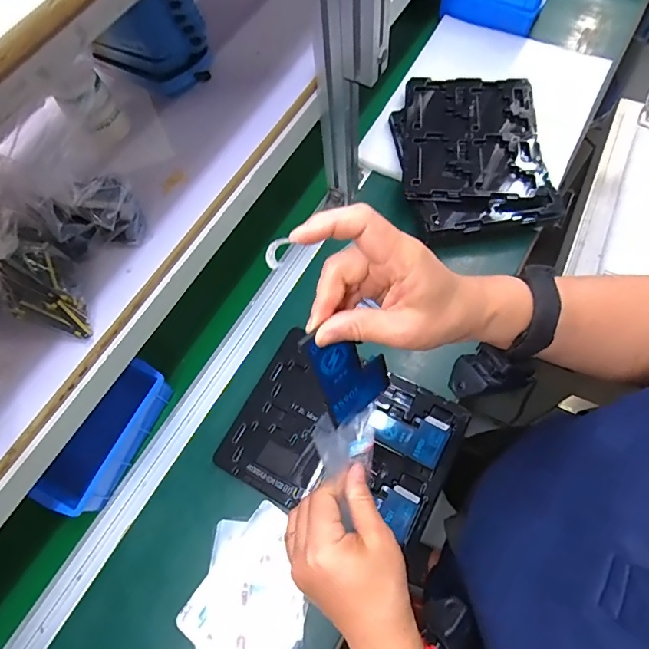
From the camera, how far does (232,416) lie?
62.2cm

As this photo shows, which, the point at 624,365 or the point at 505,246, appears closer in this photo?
the point at 624,365

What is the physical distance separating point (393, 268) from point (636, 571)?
19.6 cm

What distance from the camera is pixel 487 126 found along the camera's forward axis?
0.78 m

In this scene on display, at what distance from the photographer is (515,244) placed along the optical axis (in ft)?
2.44

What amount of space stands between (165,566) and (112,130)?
1.773 feet

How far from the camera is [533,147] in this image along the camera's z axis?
75.2 centimetres

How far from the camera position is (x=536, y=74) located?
98.7cm

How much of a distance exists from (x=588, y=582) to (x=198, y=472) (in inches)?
18.98

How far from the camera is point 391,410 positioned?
61.0 cm

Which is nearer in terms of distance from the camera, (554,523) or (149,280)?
(554,523)

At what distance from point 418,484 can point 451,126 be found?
1.907 ft

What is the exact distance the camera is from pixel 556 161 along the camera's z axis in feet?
4.07

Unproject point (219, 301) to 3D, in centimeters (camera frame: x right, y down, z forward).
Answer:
(-22.6, -4.9, 97.9)

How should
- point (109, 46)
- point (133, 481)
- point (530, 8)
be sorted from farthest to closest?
point (530, 8)
point (133, 481)
point (109, 46)

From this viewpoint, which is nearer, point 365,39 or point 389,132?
point 365,39

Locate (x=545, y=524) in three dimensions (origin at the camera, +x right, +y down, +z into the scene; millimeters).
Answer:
(143, 129, 293)

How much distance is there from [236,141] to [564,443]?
18.81 inches

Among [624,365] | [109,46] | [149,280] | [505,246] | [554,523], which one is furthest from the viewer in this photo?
[505,246]

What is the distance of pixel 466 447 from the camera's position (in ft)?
2.33

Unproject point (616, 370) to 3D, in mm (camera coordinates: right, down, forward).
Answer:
(231, 36, 359)

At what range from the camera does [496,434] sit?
2.259ft

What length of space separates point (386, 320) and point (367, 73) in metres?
0.38
